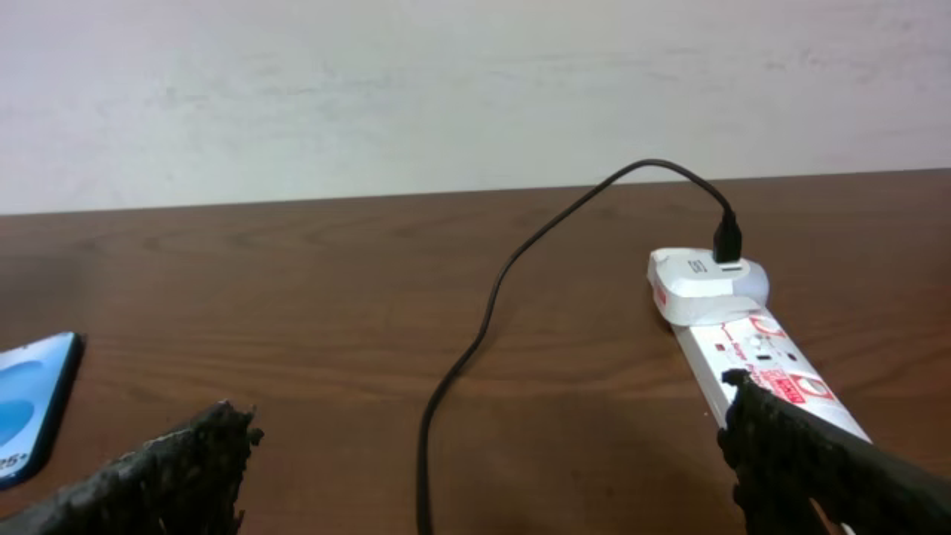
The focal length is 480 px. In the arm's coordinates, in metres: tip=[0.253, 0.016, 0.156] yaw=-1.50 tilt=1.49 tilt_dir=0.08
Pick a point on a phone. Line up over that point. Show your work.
Phone: at (37, 364)
Where the gripper would land: below the picture
Gap right in the picture ≈ -0.354 m
Gap up in the picture ≈ 0.222 m
Picture right, in the arm's axes = (cos(yaw), sin(yaw)) = (cos(-1.50), sin(-1.50)) = (0.071, -0.997)
Picture up, in the arm's axes = (-sin(yaw), cos(yaw)) = (0.997, 0.071)
Move = gap right · picture right + gap up · picture up = -0.354 · (0.071, -0.997) + 0.222 · (0.997, 0.071) = (0.196, 0.369) m
Goal = tip + move = (0.253, 0.016) + (0.196, 0.369) = (0.449, 0.385) m
Distance to move = √(0.196² + 0.369²) = 0.418 m
Lined up before moving (within 0.02 m)? 0.418 ≥ 0.02, so no
